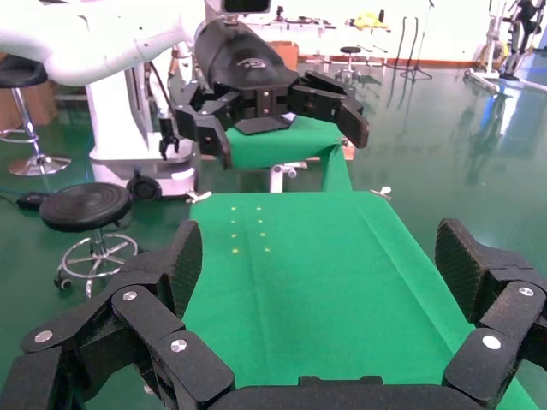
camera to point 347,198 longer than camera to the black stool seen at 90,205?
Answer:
No
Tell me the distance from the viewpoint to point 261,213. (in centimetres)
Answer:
Roughly 98.8 cm
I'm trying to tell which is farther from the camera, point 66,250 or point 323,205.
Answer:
Point 66,250
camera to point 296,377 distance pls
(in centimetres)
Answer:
Roughly 58.2 cm
